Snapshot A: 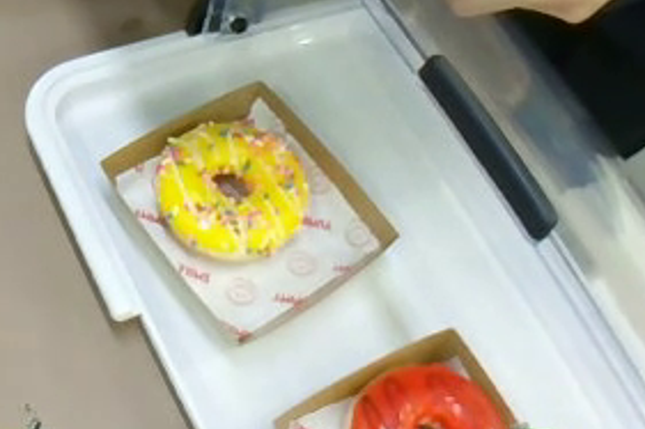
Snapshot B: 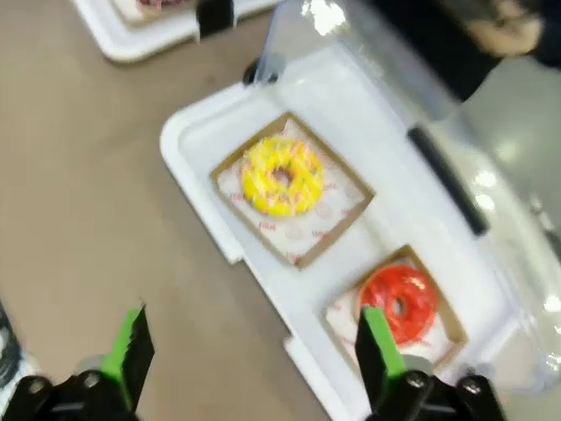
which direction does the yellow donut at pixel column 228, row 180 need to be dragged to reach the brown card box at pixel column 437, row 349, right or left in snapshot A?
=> right
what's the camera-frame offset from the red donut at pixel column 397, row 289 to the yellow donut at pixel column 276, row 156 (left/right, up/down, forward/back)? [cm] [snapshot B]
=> left 12.9; up 14.4; forward 3.2
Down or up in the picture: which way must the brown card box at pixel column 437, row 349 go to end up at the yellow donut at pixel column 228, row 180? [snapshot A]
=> up
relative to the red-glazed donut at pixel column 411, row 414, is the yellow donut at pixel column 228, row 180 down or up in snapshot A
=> up
